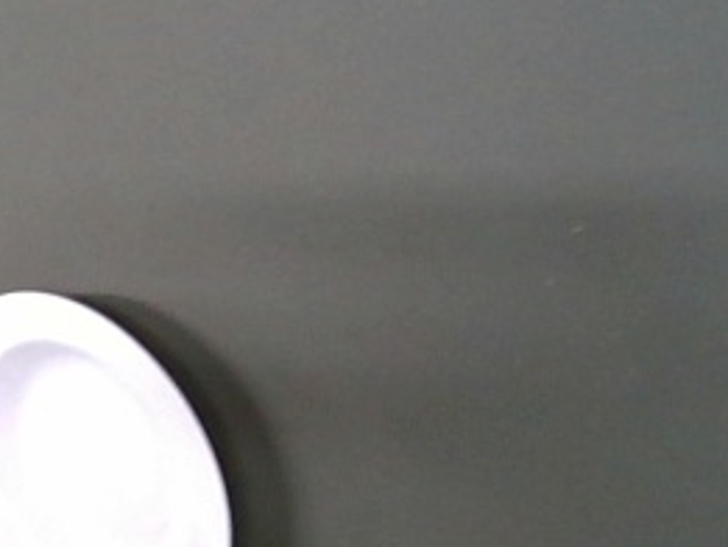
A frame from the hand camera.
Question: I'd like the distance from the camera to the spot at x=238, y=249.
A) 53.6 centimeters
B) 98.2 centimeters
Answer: A) 53.6 centimeters

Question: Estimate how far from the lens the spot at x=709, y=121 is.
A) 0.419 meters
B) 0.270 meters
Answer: A) 0.419 meters

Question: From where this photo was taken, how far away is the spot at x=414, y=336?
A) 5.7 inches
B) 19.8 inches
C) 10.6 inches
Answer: B) 19.8 inches

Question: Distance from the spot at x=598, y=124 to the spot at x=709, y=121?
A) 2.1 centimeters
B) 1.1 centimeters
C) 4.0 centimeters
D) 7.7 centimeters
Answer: C) 4.0 centimeters

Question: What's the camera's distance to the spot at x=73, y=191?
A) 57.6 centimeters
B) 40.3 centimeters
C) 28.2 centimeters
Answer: A) 57.6 centimeters

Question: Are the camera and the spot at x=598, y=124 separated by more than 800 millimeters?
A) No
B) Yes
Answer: A) No

